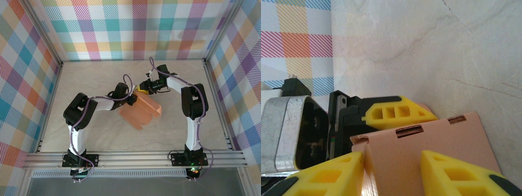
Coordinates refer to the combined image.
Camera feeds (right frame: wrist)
**From this vantage point, how far off is the slotted panel at (446,141)? Use mm. A rough figure will do. Digits only.**
110

**Is the gap between the camera and point (467,106) smaller than 70mm? True or false?**
false

**Let me know the depth of point (311,168). Use mm. A rough figure will do. Digits only.**
71

**From this vantage point, how far off is point (302,10)? Use mm. A rough figure will do. Digits only.**
556

**Does the camera see point (279,76) from a shorter distance than point (446,85)? True or false?**
false

